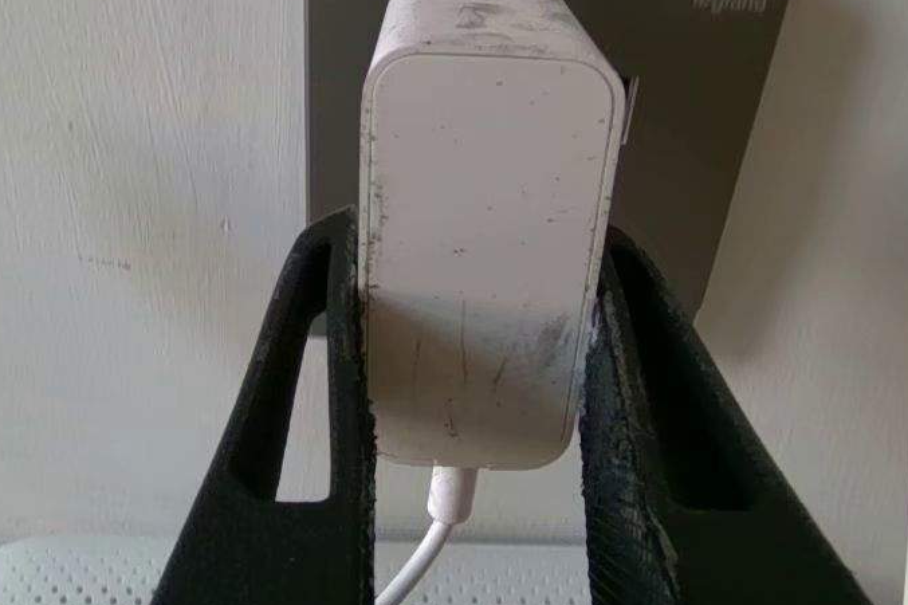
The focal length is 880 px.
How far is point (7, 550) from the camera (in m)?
0.250
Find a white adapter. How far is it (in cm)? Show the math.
Position in the image: (492, 112)
Edge pixels: (361, 214), (603, 235)
Span in pixels = √((603 − 361)² + (235 − 214)²) = 243 px
Physical span ≈ 2.9 cm
Distance = focal length × physical span ÷ span in pixels = 880 × 2.9 ÷ 243 = 10.5 cm
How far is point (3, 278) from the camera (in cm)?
22.7
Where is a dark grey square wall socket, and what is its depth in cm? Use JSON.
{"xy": [677, 15], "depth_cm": 16.7}
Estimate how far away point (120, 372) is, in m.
0.239
